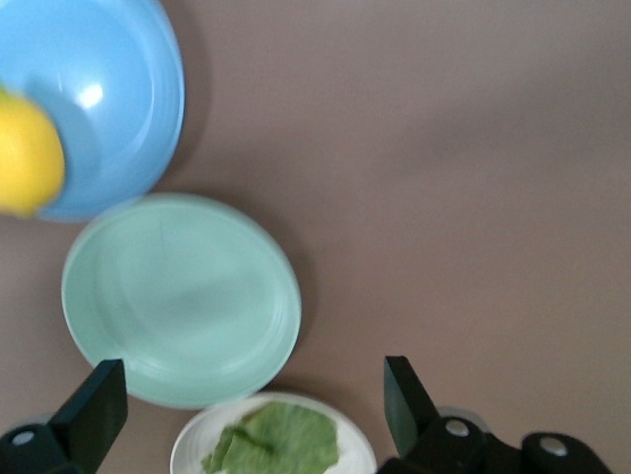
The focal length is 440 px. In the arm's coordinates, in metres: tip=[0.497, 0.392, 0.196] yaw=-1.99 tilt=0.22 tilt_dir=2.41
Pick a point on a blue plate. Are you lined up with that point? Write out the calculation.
Blue plate: at (51, 66)
Spot straight below the gripper: (286, 199)
Offset right in the picture ≈ -0.167 m
Offset up in the picture ≈ 0.104 m
Picture right, in the arm's axes = (cos(yaw), sin(yaw)) = (cos(-1.99), sin(-1.99)) = (-0.407, -0.913)
Picture up, in the arm's axes = (-sin(yaw), cos(yaw)) = (0.913, -0.407)
Move = offset right × picture right + offset up × picture up = -0.167 × (-0.407, -0.913) + 0.104 × (0.913, -0.407) = (0.163, 0.110) m
Goal = tip + move = (0.497, 0.392) + (0.163, 0.110) = (0.660, 0.502) m
Length of the move = √(0.163² + 0.110²) = 0.197 m
Lined up (within 0.02 m)? 0.197 ≥ 0.02, so no
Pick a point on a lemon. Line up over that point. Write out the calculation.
Lemon: at (8, 154)
Spot straight below the gripper: (286, 199)
Offset right in the picture ≈ -0.182 m
Offset up in the picture ≈ 0.049 m
Picture right, in the arm's axes = (cos(yaw), sin(yaw)) = (cos(-1.99), sin(-1.99)) = (-0.407, -0.913)
Picture up, in the arm's axes = (-sin(yaw), cos(yaw)) = (0.913, -0.407)
Move = offset right × picture right + offset up × picture up = -0.182 × (-0.407, -0.913) + 0.049 × (0.913, -0.407) = (0.119, 0.146) m
Goal = tip + move = (0.497, 0.392) + (0.119, 0.146) = (0.616, 0.538) m
Length of the move = √(0.119² + 0.146²) = 0.188 m
Lined up already (within 0.02 m)? 0.188 ≥ 0.02, so no
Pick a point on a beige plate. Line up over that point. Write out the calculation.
Beige plate: at (186, 455)
Spot straight below the gripper: (286, 199)
Offset right in the picture ≈ -0.097 m
Offset up in the picture ≈ -0.251 m
Picture right, in the arm's axes = (cos(yaw), sin(yaw)) = (cos(-1.99), sin(-1.99)) = (-0.407, -0.913)
Picture up, in the arm's axes = (-sin(yaw), cos(yaw)) = (0.913, -0.407)
Move = offset right × picture right + offset up × picture up = -0.097 × (-0.407, -0.913) + (-0.251) × (0.913, -0.407) = (-0.190, 0.191) m
Goal = tip + move = (0.497, 0.392) + (-0.190, 0.191) = (0.307, 0.583) m
Length of the move = √((-0.190)² + 0.191²) = 0.269 m
Lined up already (within 0.02 m)? 0.269 ≥ 0.02, so no
